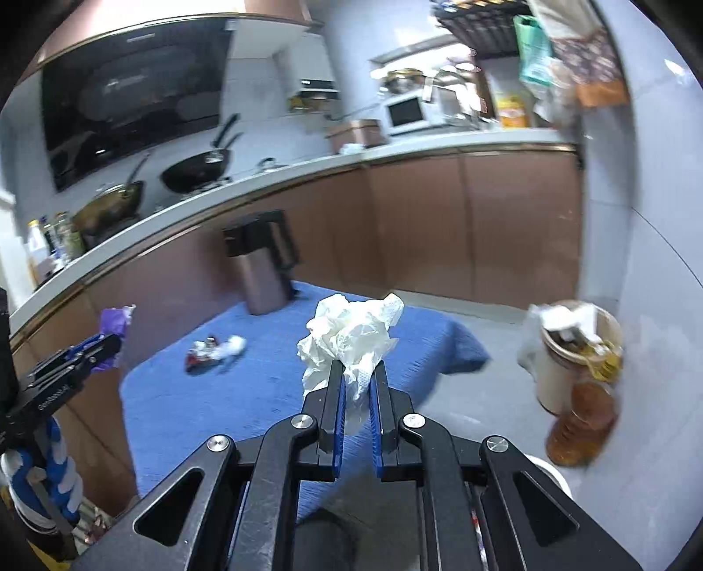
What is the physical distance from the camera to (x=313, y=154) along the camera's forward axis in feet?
5.168

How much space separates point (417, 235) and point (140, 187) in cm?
114.7

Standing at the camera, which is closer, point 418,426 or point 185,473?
point 185,473

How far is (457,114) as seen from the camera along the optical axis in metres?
1.138

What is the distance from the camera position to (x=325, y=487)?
0.259m

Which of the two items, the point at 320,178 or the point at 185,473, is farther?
the point at 320,178

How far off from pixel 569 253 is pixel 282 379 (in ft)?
3.328

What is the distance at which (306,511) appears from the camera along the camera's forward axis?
23.4cm

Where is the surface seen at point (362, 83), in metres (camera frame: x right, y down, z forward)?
(0.034, -1.451, 1.396)

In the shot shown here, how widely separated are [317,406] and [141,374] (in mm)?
721

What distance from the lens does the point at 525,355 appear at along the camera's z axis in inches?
33.20

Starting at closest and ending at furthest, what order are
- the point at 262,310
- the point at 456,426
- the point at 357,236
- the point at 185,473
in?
the point at 185,473
the point at 262,310
the point at 456,426
the point at 357,236

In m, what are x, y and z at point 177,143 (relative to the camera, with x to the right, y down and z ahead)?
(-0.881, -0.763, 0.945)

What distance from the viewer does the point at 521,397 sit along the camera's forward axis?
2.497 feet

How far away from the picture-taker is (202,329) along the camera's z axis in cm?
67.3

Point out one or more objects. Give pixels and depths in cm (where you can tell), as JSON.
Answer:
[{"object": "crumpled white tissue", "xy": [352, 341], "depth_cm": 12.7}, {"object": "bin", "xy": [567, 374], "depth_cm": 53.4}, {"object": "brown bottle", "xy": [582, 424]}]

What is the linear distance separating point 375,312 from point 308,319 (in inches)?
18.82

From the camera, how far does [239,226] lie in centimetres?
58.2
